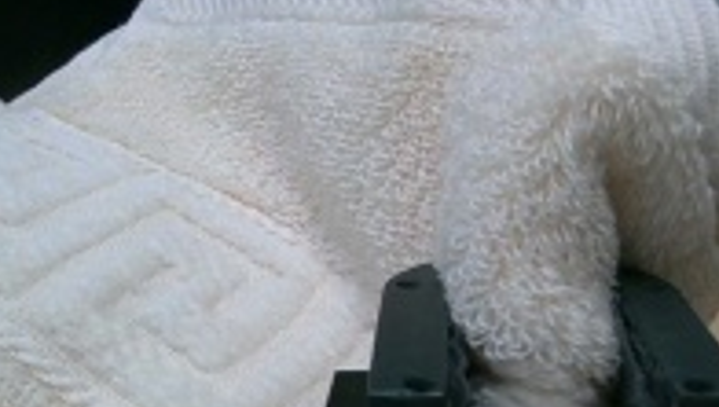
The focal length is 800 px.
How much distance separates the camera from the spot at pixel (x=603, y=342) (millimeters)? About 83 mm.
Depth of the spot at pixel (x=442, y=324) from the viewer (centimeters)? About 8.4 cm.
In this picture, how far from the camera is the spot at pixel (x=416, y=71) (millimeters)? About 116 mm.
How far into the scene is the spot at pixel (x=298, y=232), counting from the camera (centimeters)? About 14.1 cm.
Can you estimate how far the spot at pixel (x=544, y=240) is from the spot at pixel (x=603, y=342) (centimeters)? About 1.3 cm.
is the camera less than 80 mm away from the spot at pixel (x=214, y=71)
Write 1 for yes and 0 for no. 0
